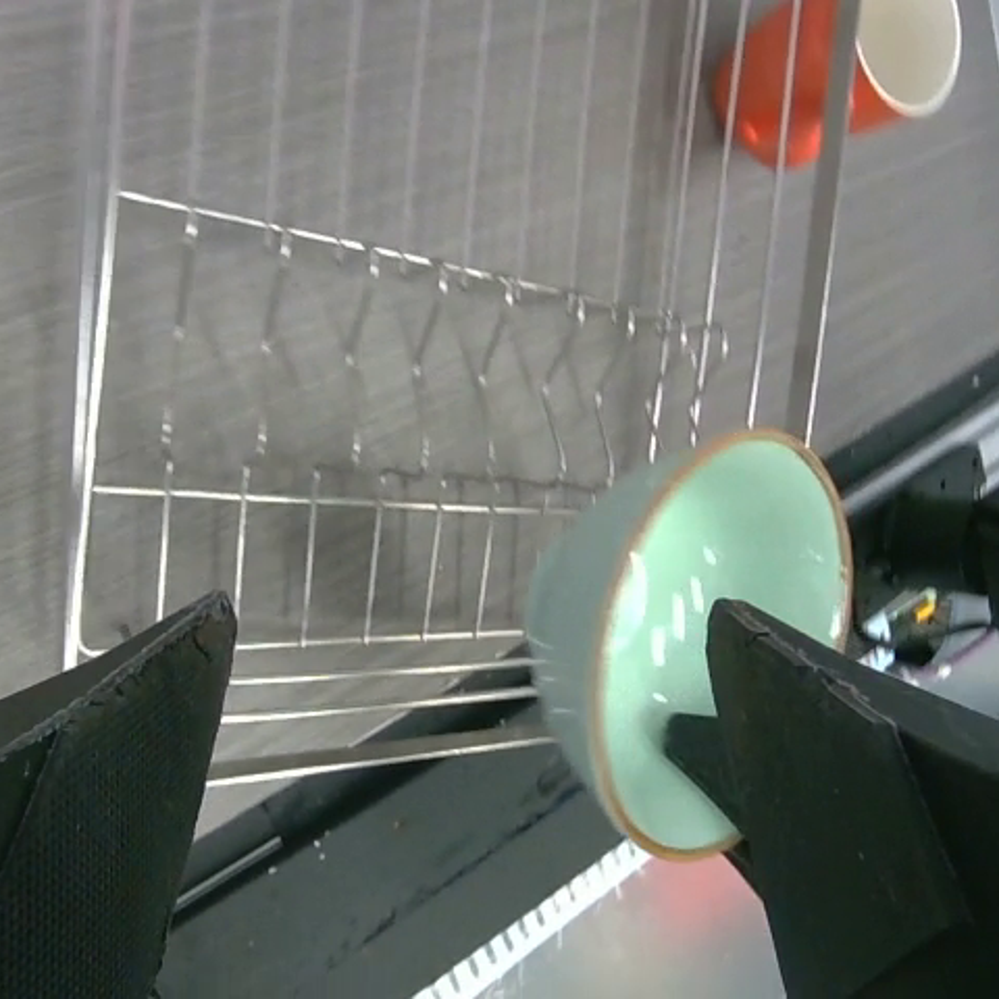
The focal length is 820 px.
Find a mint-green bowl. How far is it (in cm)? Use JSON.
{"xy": [737, 519], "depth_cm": 25.5}
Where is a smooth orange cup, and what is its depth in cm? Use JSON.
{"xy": [908, 40], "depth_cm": 40.8}
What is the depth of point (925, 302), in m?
0.57
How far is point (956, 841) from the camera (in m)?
0.07
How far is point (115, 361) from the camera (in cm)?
32.4
